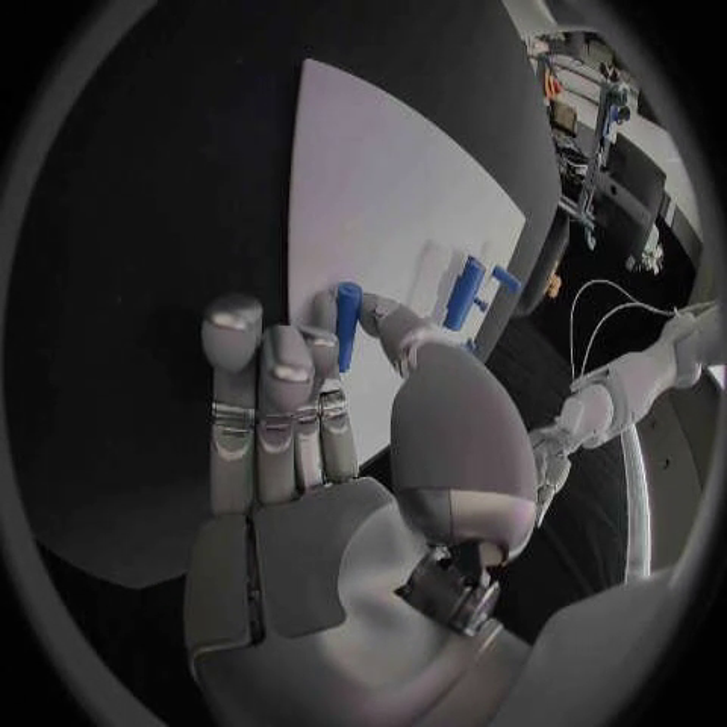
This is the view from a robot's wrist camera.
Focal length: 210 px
Q1. From this vantage point, how far off is pixel [359, 264]? (in mm)
A1. about 124 mm

Q2. From this vantage point, how far off is the small blue peg at [347, 321]? (in mm)
A2. about 126 mm

Q3. From this vantage point, how far off is pixel [441, 305]? (in mm)
A3. about 212 mm

Q4. From this vantage point, how far off is pixel [439, 177]? (in mm)
A4. about 120 mm

Q5. From this vantage point, how far off is pixel [214, 258]? (in mm)
A5. about 78 mm

Q6. From this vantage point, how far off is pixel [347, 237]? (in mm)
A6. about 109 mm

